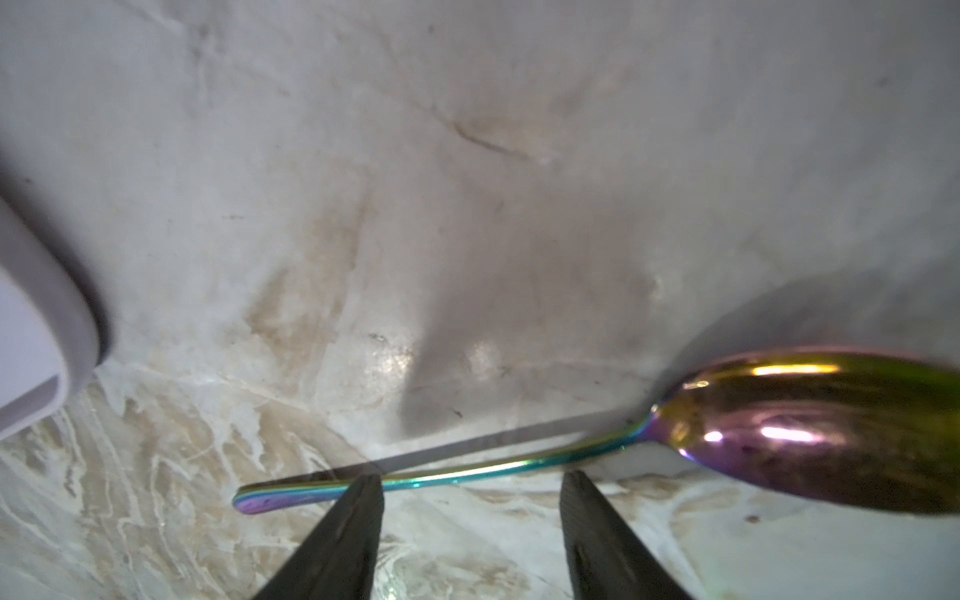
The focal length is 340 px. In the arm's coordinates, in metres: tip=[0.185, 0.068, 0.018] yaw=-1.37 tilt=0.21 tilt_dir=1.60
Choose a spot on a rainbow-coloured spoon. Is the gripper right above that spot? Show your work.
Rainbow-coloured spoon: pixel (810, 426)
Where the gripper would land: (482, 463)
Offset right in the picture ≈ 0.064 m
Offset up in the picture ≈ 0.040 m
Picture right, in the arm's axes = (cos(yaw), sin(yaw)) = (cos(-1.37), sin(-1.37)) = (0.199, -0.980)
Picture up, in the arm's axes = (-sin(yaw), cos(yaw)) = (0.980, 0.199)
Move = offset right × picture right + offset up × picture up = 0.064 × (0.199, -0.980) + 0.040 × (0.980, 0.199) = (0.052, -0.055) m
Goal = tip + move = (0.185, 0.068) + (0.052, -0.055) = (0.237, 0.013) m
Distance to move = √(0.052² + (-0.055)²) = 0.076 m
Lined up (within 0.02 m)? 0.076 ≥ 0.02, so no
